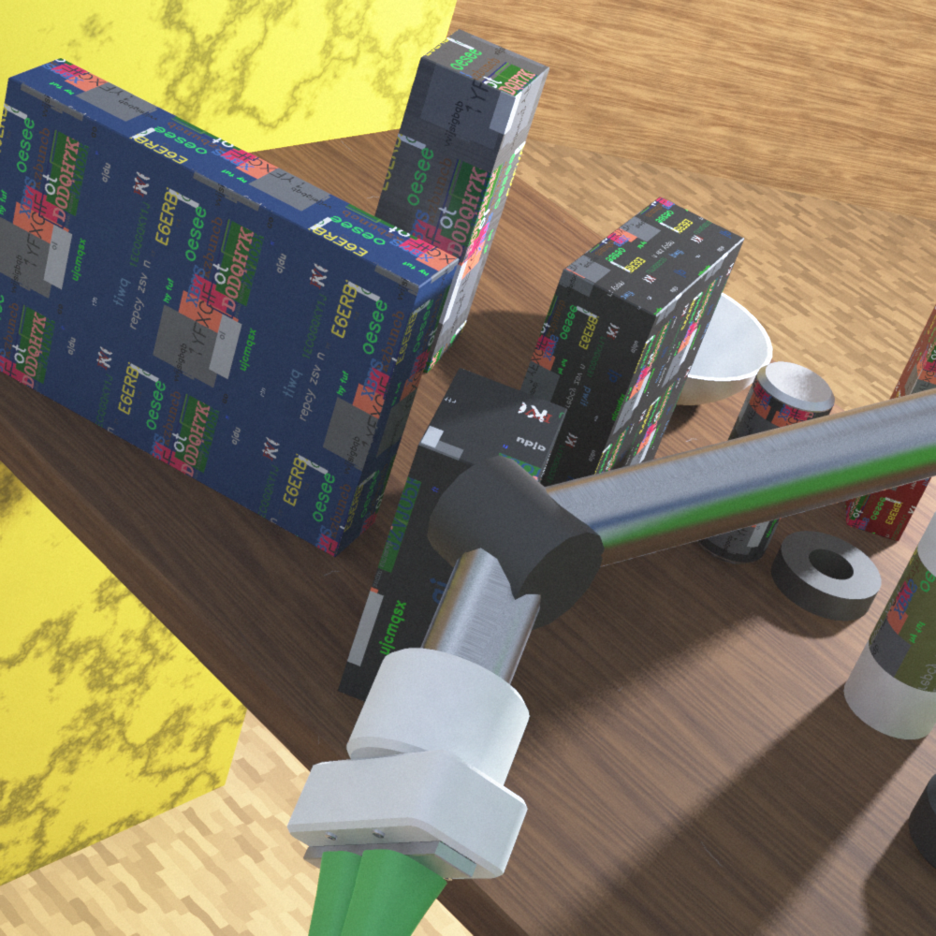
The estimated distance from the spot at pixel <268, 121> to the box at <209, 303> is 0.53 m.
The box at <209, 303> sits 1.14 m from the camera.
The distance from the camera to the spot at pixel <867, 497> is 1.36 m.
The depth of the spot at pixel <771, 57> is 3.95 m.
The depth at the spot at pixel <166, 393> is 1.18 m.
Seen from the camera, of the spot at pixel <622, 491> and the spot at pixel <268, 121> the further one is the spot at pixel <268, 121>.
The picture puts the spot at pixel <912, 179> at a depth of 4.17 m.
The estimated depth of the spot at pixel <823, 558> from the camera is 1.31 m.
